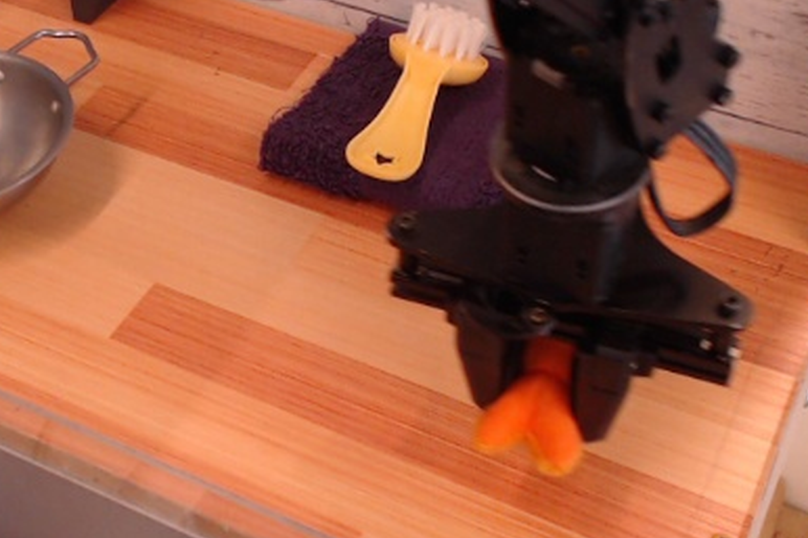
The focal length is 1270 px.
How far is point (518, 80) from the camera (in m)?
0.30
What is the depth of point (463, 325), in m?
0.37
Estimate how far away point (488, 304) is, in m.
0.36
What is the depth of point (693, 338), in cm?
35.6
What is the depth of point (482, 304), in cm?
36.5
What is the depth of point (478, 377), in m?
0.39
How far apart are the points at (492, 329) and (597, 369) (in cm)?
3.1
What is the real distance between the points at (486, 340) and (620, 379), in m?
0.04
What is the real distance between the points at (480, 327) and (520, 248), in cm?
3.7
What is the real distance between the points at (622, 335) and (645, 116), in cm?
8.8
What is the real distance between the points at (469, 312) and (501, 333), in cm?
1.2
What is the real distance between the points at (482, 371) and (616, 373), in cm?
4.4
